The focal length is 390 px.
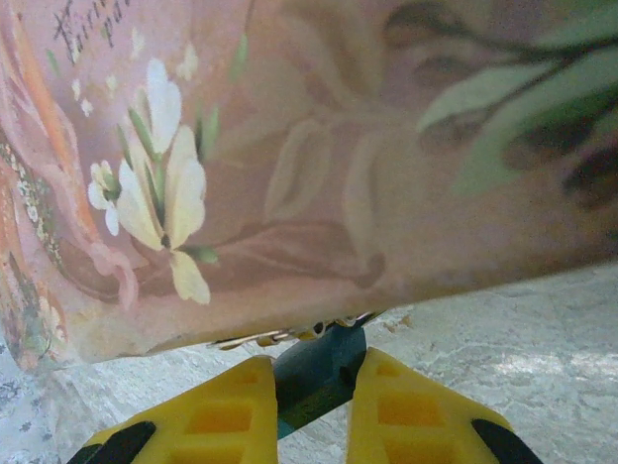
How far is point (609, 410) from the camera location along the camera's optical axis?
0.101 metres

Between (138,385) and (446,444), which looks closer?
(446,444)

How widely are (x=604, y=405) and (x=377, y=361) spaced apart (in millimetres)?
68

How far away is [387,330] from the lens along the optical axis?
0.455 ft

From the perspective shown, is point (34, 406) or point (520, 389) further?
point (34, 406)

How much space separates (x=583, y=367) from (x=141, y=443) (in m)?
0.108

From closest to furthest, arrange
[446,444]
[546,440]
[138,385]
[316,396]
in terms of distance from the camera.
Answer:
1. [446,444]
2. [316,396]
3. [546,440]
4. [138,385]

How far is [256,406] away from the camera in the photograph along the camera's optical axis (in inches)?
2.77

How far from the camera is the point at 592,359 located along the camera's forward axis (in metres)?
0.100

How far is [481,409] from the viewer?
0.217ft

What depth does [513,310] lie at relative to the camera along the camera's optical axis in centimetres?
11.0

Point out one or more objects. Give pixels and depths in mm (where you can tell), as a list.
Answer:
- pink box [317,142]
- tiny teal-blue padlock [313,382]: 82 mm

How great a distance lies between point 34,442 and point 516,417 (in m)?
0.673

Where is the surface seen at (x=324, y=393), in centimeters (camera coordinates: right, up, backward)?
(0.3, -3.1, -7.3)

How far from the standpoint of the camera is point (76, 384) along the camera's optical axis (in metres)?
0.389

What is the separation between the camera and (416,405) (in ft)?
0.225

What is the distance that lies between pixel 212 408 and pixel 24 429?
2.165 ft

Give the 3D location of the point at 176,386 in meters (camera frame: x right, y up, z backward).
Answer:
(-0.087, -0.101, -0.253)
